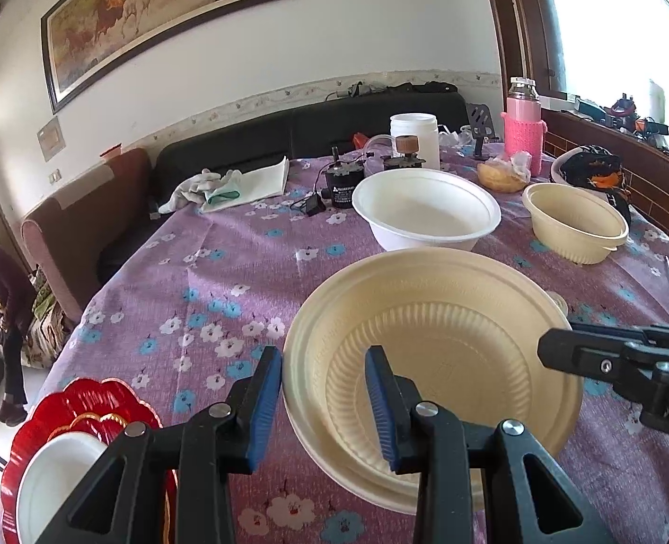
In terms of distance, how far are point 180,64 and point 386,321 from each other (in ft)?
6.309

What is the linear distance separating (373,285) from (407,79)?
1739 millimetres

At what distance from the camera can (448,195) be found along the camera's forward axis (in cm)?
32.0

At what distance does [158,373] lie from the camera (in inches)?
8.47

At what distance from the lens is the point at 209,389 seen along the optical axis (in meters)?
0.198

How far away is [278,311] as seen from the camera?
24.0cm

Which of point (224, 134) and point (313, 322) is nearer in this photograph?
point (313, 322)

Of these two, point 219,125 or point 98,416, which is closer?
point 98,416

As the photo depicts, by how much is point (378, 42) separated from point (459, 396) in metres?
1.806

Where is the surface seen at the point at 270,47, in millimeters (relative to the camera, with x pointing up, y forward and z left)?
(1283, 1263, 351)

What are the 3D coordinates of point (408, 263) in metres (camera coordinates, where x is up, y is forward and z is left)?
(0.005, 0.169, -0.044)

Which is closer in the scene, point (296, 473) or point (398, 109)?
point (296, 473)

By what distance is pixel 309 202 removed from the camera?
0.426 metres

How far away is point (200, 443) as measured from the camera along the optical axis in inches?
2.41

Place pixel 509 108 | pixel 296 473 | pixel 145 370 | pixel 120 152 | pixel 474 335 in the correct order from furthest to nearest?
pixel 120 152, pixel 509 108, pixel 145 370, pixel 474 335, pixel 296 473

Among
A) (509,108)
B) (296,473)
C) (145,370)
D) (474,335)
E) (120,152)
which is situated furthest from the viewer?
(120,152)

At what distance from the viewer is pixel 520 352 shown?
14.2 cm

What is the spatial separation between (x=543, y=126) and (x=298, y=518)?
24.89 inches

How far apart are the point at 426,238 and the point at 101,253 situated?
148.7cm

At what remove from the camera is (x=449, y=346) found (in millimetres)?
167

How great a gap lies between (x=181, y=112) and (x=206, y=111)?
0.570ft

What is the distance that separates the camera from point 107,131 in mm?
1376

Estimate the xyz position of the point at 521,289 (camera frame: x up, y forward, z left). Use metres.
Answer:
(-0.010, 0.144, -0.109)
